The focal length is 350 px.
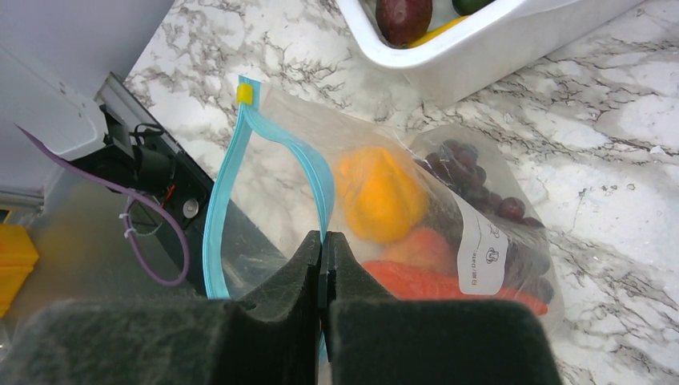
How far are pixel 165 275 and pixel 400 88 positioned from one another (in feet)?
1.384

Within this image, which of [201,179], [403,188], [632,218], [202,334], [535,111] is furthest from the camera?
[201,179]

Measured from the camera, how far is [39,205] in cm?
68.4

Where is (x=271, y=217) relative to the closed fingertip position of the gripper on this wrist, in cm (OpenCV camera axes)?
(-8.4, 1.1, 30.1)

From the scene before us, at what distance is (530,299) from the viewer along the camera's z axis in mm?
244

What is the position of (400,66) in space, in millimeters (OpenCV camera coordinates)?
(42, -92, 248)

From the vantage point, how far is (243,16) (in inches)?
21.39

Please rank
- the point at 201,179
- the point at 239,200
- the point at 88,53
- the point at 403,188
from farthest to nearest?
the point at 88,53
the point at 201,179
the point at 239,200
the point at 403,188

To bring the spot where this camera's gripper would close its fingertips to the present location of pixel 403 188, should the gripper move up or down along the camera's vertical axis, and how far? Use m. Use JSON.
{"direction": "up", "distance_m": 0.023}

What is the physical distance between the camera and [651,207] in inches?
11.41

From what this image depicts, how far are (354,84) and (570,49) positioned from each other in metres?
0.231

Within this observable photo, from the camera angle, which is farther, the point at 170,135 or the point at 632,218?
the point at 170,135

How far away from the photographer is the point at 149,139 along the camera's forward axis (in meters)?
0.568

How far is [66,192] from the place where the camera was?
26.10 inches

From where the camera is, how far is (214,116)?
1.734ft

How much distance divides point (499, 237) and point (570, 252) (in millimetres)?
114

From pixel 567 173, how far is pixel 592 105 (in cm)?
6.9

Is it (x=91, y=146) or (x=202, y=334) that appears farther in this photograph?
(x=91, y=146)

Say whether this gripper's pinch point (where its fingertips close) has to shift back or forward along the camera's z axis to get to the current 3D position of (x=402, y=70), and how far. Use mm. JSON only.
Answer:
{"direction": "forward", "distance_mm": 101}

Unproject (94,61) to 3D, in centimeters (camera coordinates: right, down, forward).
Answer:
(-46.1, -24.9, 63.9)

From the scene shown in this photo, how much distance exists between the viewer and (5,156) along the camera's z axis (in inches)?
24.63

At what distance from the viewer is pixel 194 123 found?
54.4cm

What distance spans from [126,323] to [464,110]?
38.4 centimetres

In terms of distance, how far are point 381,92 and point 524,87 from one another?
0.154m

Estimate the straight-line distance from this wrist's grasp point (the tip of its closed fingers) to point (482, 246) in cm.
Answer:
13.5

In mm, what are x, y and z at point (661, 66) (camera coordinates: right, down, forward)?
(284, -113, 305)

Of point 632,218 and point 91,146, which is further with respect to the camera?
point 91,146
